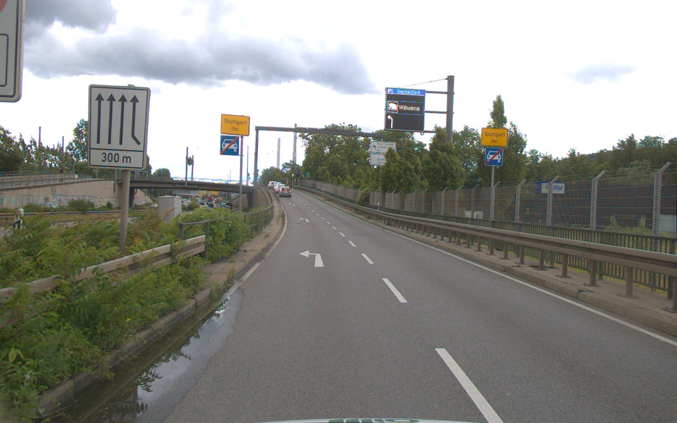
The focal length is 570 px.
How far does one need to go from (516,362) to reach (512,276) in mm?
7744

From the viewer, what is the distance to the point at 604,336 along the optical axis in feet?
24.0

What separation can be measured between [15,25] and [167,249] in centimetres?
445

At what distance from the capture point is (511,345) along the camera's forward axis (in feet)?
21.9

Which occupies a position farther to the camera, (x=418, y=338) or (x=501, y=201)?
(x=501, y=201)

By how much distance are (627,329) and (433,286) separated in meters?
4.13

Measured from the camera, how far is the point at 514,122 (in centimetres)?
2214

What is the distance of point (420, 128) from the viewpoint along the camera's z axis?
34.0 meters

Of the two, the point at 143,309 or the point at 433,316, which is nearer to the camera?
the point at 143,309

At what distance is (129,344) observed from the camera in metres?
5.43

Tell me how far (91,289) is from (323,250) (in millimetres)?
13735

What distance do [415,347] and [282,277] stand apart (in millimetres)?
6272

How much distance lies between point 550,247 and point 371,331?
7.32 m

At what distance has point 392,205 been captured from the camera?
141 feet

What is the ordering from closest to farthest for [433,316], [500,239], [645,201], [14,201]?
[433,316] < [645,201] < [500,239] < [14,201]

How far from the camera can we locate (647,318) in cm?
811

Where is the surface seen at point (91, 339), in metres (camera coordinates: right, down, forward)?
(-2.36, 1.18, 5.34)

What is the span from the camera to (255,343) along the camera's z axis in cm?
656

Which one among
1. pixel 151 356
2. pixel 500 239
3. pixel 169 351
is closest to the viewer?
pixel 151 356

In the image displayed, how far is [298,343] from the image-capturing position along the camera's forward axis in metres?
6.52

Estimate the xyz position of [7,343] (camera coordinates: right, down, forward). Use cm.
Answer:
(-239, 92, 406)

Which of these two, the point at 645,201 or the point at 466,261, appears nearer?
the point at 645,201

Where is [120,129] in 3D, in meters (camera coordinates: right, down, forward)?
(-4.52, -1.51, 11.53)
